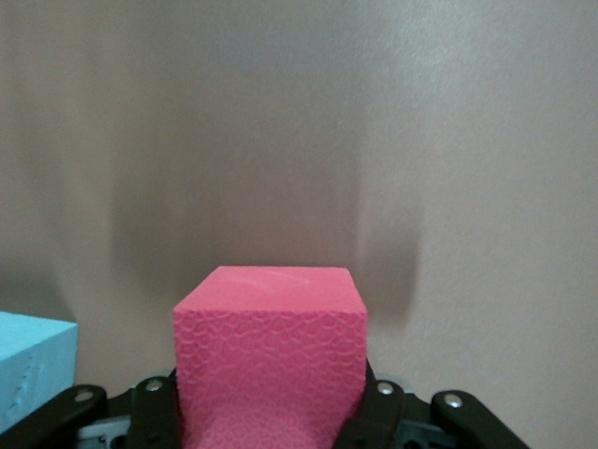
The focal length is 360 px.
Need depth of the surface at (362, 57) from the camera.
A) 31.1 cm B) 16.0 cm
B) 16.0 cm
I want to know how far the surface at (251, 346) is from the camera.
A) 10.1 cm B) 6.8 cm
A) 10.1 cm
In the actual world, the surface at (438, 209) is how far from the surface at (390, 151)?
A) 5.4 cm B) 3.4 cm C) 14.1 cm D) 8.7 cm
B) 3.4 cm
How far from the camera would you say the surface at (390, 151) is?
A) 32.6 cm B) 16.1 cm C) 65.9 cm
B) 16.1 cm
